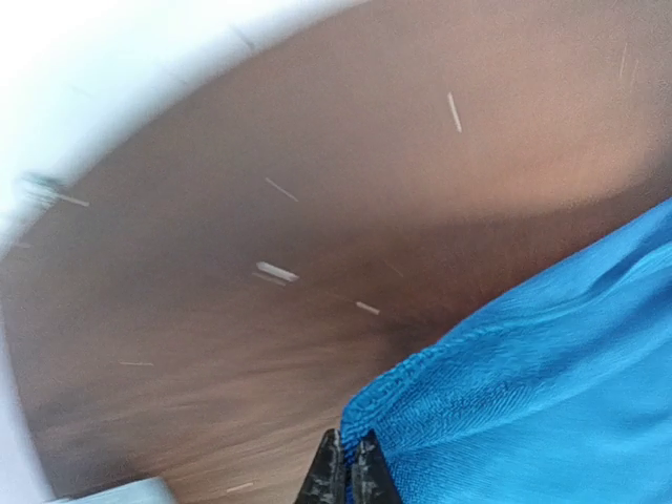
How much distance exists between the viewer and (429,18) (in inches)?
8.40

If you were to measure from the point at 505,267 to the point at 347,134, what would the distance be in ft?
0.411

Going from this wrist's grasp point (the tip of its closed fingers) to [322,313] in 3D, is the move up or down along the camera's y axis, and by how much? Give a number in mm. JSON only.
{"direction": "up", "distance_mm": 23}

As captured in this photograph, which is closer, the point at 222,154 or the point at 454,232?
the point at 454,232

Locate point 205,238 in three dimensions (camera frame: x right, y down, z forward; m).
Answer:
(-0.094, -0.016, 0.225)

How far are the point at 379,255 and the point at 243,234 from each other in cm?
8.8

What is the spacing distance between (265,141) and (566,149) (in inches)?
7.78

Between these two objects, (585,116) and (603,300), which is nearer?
(603,300)

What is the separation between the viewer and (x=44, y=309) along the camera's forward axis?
0.846 ft

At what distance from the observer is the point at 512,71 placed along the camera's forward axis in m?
0.197

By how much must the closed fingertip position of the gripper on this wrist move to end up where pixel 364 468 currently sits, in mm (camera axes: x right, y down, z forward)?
(3, -6, -22)

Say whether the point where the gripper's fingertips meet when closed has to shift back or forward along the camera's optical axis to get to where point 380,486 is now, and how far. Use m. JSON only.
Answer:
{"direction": "back", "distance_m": 0.030}

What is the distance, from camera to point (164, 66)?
245 millimetres

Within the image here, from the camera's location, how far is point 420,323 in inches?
7.56

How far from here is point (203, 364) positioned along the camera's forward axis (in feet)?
0.705

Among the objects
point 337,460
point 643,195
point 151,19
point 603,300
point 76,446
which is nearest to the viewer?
point 337,460

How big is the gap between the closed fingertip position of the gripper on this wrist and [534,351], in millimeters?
82

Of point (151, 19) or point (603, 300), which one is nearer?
point (603, 300)

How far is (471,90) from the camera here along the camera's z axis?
0.201 metres

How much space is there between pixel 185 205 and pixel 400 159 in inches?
5.95

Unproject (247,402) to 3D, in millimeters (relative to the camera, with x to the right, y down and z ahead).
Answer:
(-62, 89, 206)

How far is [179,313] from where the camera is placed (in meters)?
0.223

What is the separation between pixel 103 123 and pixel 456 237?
12.72 inches

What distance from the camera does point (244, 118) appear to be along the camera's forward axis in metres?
0.231

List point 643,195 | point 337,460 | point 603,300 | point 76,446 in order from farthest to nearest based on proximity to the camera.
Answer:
1. point 76,446
2. point 643,195
3. point 603,300
4. point 337,460

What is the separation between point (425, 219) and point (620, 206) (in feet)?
0.424

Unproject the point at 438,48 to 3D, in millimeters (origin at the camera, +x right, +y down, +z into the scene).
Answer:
(65, -148, 209)
